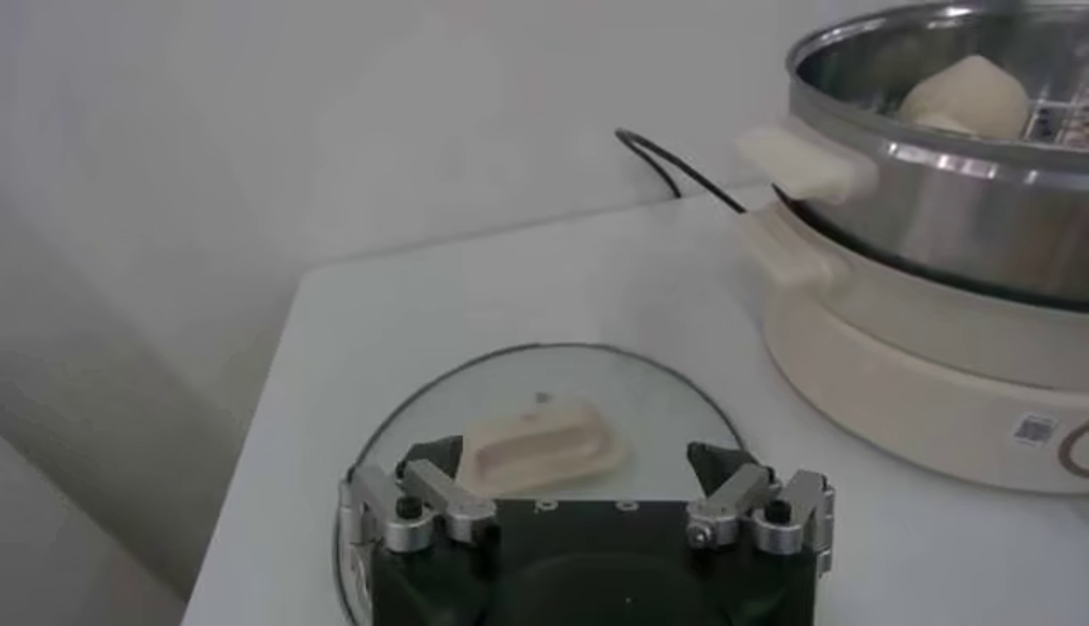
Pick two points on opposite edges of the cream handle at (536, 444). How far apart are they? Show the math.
Actual size ≈ 4.8 cm
Edge pixels: (529, 411), (545, 483)
Apparent size = √((545 − 529)² + (483 − 411)²) = 74 px
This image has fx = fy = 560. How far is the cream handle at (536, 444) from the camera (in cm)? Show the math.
Depth = focal length × actual size ÷ apparent size = 560 × 4.8 ÷ 74 = 36.3 cm
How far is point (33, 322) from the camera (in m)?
0.616
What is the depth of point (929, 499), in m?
0.347
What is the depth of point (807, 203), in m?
0.343
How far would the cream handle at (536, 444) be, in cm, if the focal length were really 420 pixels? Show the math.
Depth = focal length × actual size ÷ apparent size = 420 × 4.8 ÷ 74 = 27.2 cm
